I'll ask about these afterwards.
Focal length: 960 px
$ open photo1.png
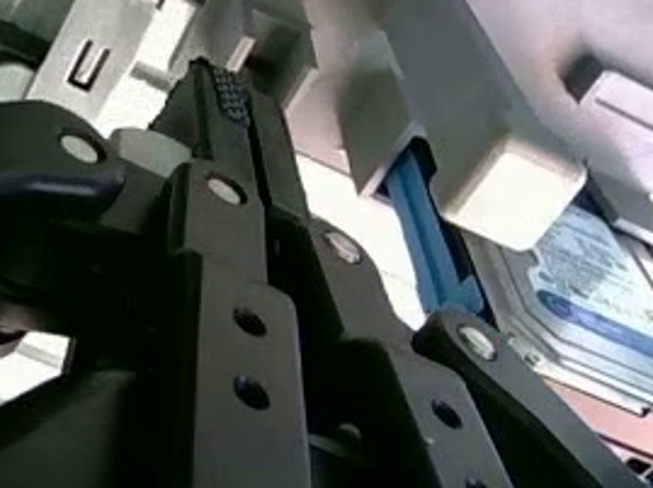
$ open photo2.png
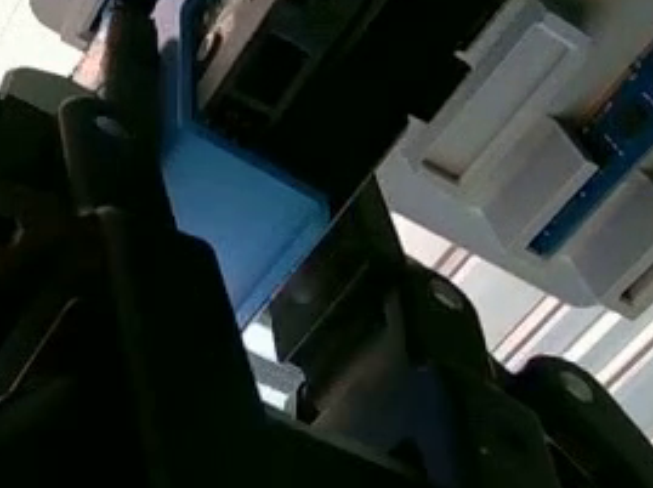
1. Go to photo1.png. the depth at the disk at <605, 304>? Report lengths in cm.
33.1cm
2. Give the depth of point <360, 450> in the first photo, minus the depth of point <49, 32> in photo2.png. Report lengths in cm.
-16.0cm
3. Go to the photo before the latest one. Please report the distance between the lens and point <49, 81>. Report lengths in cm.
19.4cm
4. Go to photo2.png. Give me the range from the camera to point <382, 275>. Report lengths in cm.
12.7cm
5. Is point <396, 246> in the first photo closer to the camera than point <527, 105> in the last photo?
no
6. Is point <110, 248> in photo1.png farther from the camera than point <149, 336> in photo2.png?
yes
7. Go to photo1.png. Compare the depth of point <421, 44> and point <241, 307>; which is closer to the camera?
point <241, 307>
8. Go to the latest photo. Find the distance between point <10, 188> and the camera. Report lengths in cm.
10.0cm
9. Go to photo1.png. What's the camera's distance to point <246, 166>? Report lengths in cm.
13.6cm
